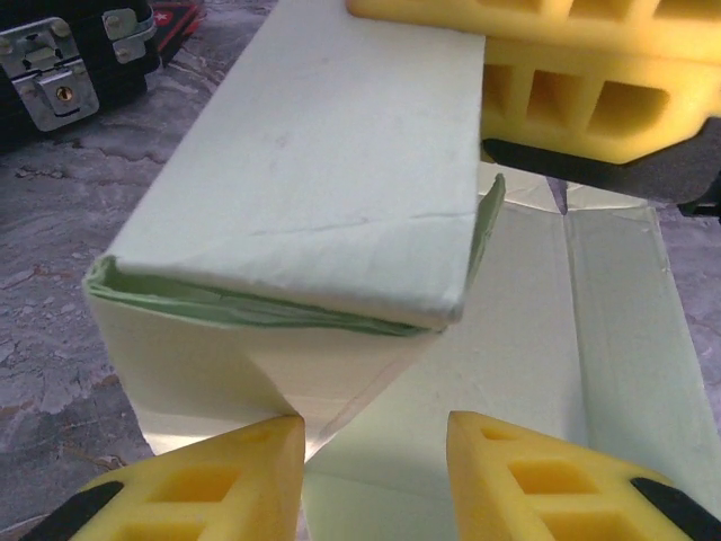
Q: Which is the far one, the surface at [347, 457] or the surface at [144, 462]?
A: surface at [347, 457]
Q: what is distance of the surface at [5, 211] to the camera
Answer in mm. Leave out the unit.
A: 171
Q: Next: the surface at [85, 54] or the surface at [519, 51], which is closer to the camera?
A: surface at [519, 51]
